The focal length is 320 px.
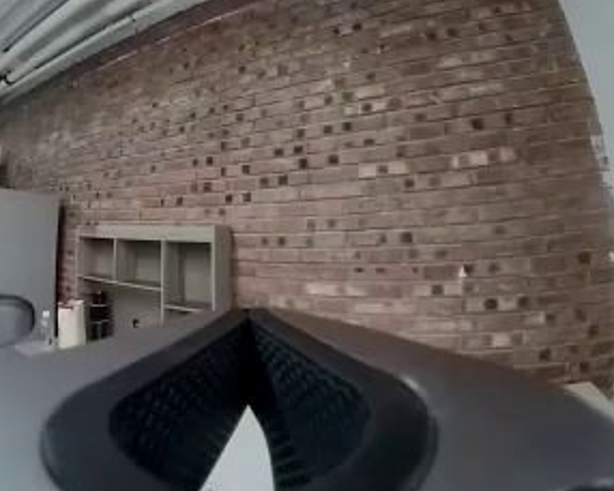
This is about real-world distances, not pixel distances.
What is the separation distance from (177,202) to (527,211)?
1363mm

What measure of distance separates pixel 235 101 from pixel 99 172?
0.960 meters

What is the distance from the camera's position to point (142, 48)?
1.479 metres

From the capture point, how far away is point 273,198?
1.248m

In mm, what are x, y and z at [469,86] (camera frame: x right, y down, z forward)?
(577, -508, 996)

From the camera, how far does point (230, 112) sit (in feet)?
4.244

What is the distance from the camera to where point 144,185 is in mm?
1471

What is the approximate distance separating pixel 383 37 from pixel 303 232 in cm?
80.3

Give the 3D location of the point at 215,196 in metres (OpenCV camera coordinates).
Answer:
(-0.383, -0.201, 1.333)

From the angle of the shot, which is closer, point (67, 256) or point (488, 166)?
point (488, 166)

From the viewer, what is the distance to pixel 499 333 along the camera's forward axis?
3.358ft

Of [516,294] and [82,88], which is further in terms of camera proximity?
[82,88]

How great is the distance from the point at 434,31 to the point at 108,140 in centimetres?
173.8

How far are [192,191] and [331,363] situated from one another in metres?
1.411

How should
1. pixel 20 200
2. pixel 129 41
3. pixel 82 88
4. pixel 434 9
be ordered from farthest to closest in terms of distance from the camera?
pixel 82 88
pixel 129 41
pixel 20 200
pixel 434 9

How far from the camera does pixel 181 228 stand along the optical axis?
1248 mm

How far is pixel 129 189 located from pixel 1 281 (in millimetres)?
900

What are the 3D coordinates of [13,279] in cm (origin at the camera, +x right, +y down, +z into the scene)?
(-156.6, 28.9, 139.7)

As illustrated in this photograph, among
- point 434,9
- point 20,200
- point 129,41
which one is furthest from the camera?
point 129,41

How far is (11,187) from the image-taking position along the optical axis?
201.8cm

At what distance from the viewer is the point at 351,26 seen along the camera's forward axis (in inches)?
43.50

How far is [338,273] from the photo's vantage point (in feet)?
3.876

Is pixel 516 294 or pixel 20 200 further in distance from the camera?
pixel 20 200
